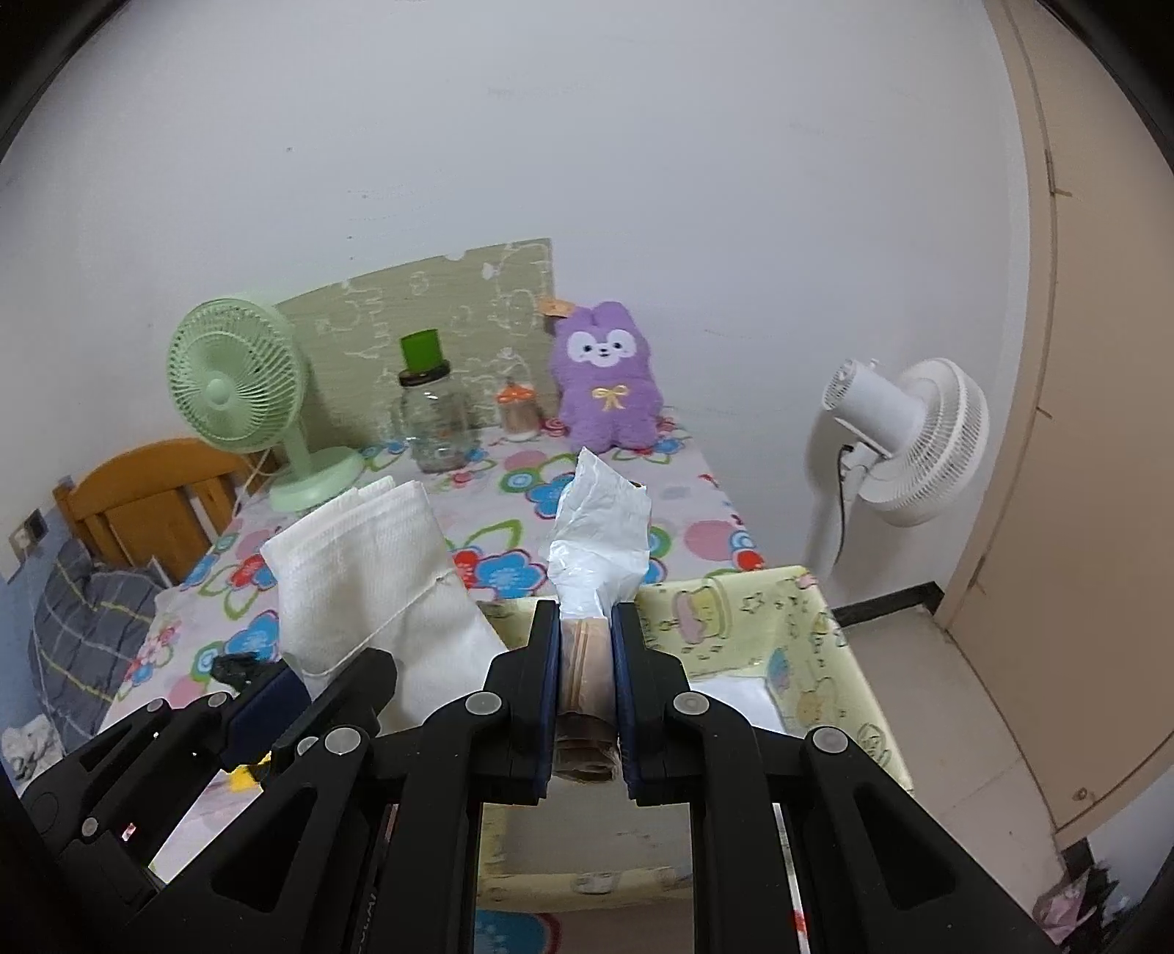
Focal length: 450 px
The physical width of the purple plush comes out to 12.2 centimetres.
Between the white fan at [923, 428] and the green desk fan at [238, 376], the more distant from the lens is the white fan.
